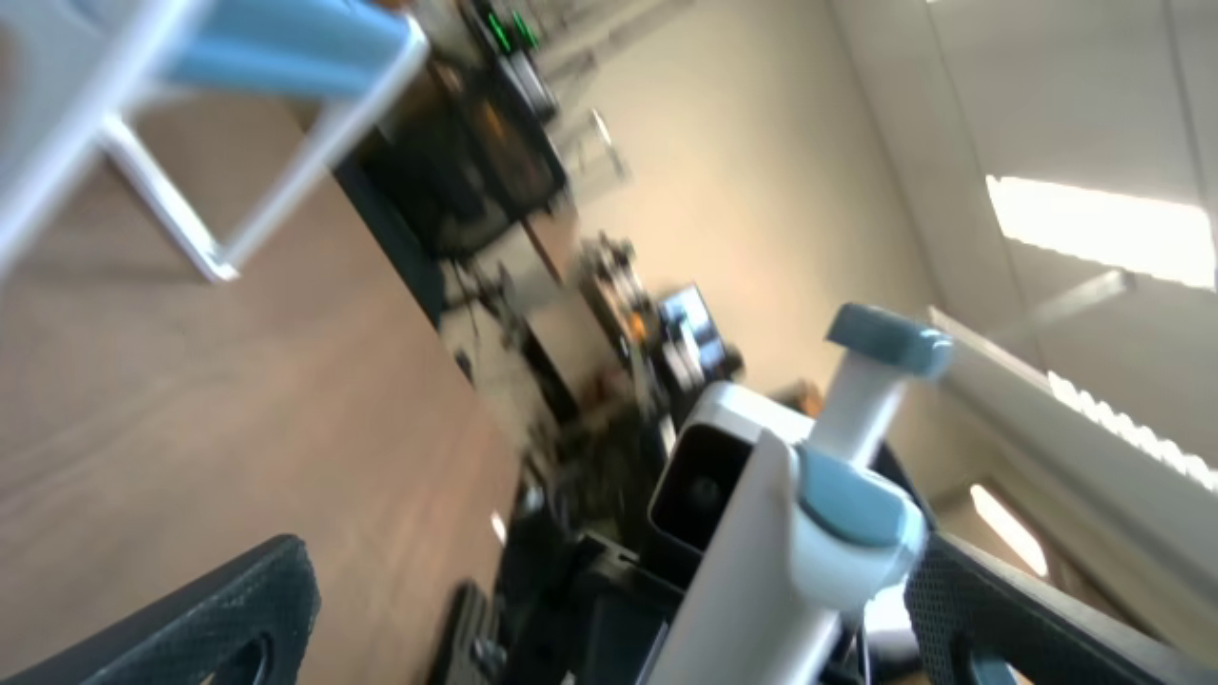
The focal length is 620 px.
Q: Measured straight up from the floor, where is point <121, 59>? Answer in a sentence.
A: Relative to the floor, the height of point <121, 59> is 22.5cm.
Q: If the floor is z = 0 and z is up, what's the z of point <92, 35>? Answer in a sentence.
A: Point <92, 35> is 22.1cm above the floor.
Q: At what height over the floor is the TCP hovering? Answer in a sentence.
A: The fingertips are 34.8cm off the floor.
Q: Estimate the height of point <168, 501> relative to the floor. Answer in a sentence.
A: Measured up from the floor, point <168, 501> is at 0.0cm.
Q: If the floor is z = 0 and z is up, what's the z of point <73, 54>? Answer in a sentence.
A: Measured up from the floor, point <73, 54> is at 20.9cm.
